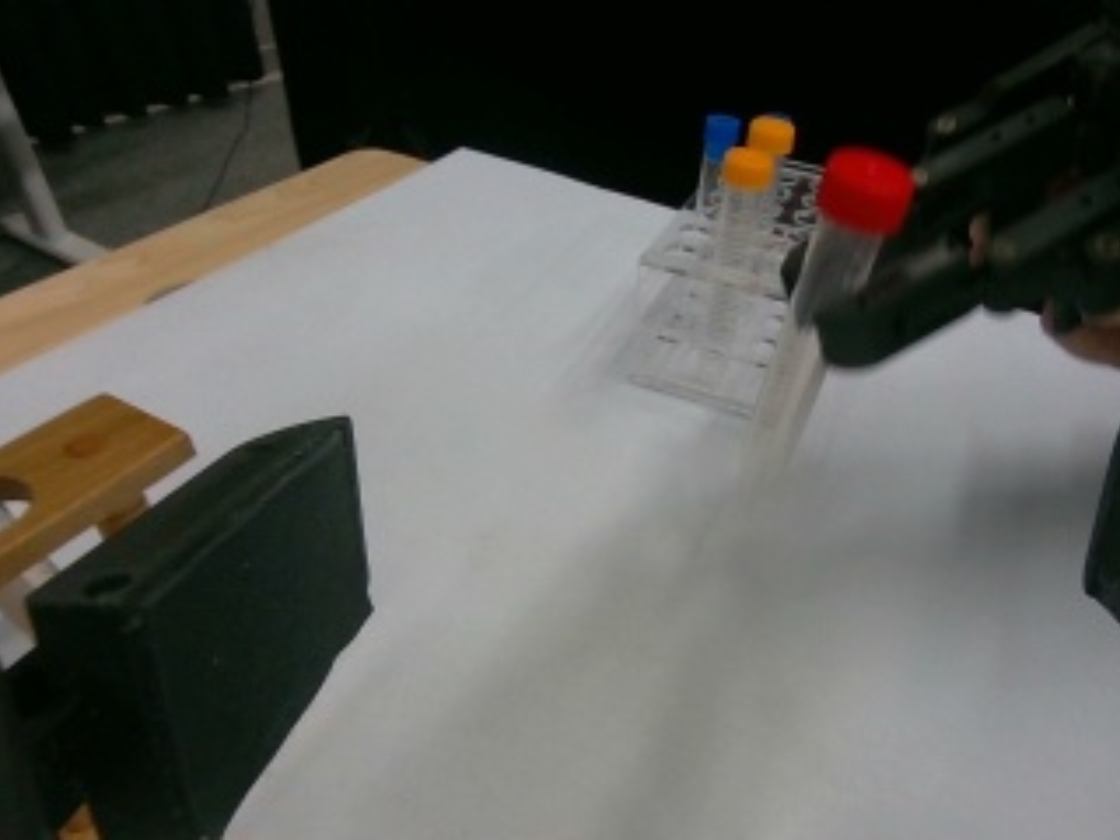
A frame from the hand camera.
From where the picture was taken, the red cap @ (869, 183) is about 172 mm away.
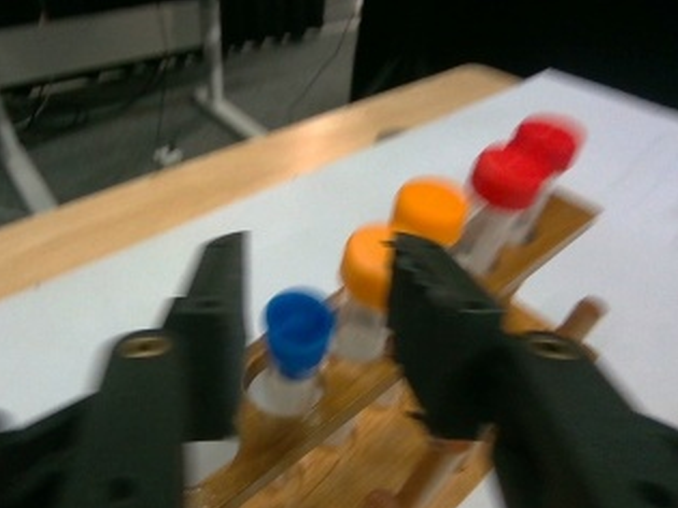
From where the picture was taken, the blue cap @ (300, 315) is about 106 mm away.
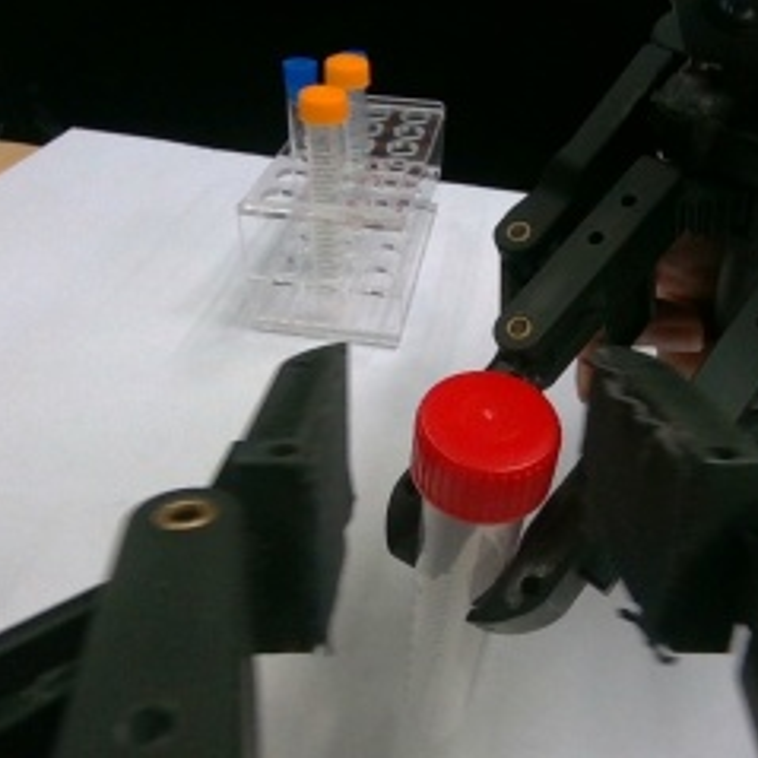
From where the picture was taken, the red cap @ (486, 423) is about 99 mm away.
